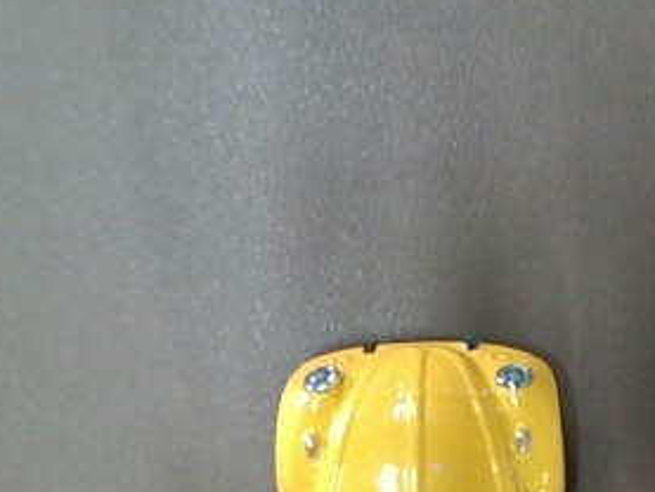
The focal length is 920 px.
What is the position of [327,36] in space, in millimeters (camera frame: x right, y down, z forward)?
(1, -35, 162)

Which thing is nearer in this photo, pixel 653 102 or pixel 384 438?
pixel 384 438

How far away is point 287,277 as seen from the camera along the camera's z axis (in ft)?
0.54

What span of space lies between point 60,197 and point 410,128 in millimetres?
63

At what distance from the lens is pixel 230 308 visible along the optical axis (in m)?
0.17

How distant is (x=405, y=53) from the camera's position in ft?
0.52

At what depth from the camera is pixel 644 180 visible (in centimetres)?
15.2

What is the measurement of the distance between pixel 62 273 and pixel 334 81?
5.9 centimetres

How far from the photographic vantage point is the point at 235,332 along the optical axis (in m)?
0.17

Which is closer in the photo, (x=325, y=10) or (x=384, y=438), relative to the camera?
(x=384, y=438)

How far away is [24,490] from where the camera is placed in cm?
17.4

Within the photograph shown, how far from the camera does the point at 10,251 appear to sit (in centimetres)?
17.4

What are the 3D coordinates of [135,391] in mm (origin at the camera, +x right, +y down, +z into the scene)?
(-34, 26, 170)

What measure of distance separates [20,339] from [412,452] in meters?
0.08

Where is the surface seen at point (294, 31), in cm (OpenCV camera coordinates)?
(-0.5, -3.6, 16.3)

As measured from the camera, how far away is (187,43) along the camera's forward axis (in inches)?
6.57

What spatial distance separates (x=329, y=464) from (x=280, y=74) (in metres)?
0.07

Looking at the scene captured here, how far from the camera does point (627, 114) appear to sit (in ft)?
0.50

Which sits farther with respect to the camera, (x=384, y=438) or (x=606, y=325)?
(x=606, y=325)
